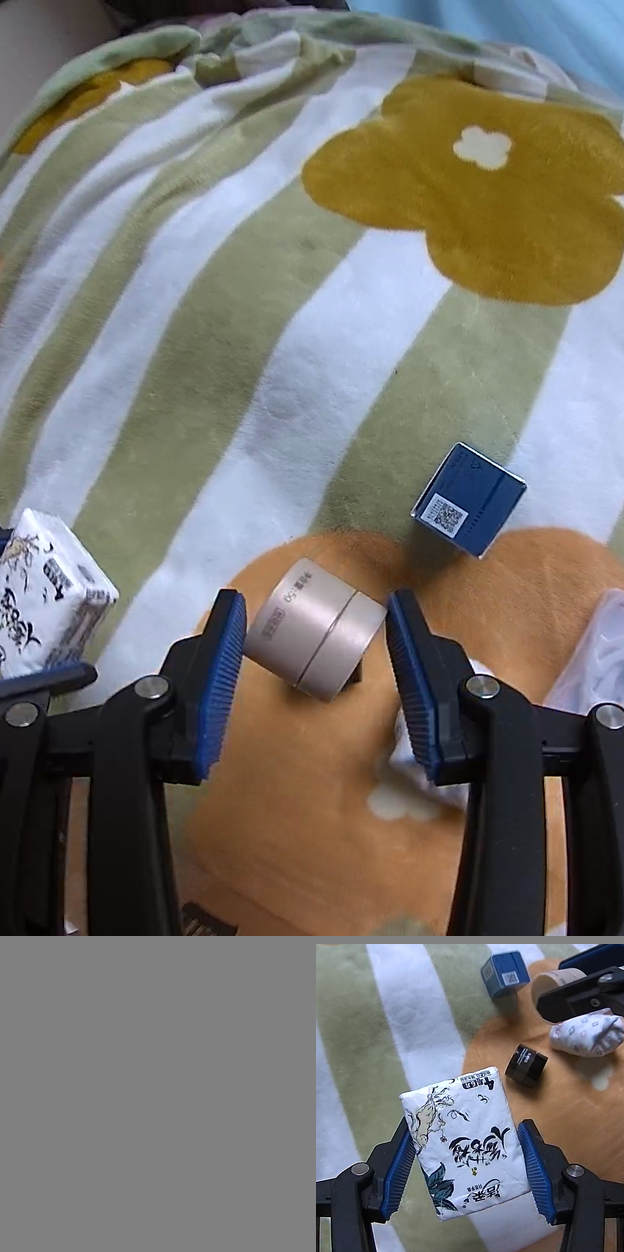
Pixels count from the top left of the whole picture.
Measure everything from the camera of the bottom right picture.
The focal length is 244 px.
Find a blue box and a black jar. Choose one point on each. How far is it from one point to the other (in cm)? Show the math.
Blue box: at (505, 974), depth: about 22.7 cm
Black jar: at (526, 1071), depth: about 22.1 cm
Offset in the image plane: about 9.6 cm
Depth offset = 22.7 - 22.1 = 0.6 cm
Distance = sqrt(offset in the image plane^2 + depth offset^2) = sqrt(9.6^2 + 0.6^2) = 9.6 cm
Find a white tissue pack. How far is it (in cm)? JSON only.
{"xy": [464, 1145], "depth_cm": 9.6}
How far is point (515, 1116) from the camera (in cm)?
22.6
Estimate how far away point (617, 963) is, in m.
0.13
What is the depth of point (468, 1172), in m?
0.09
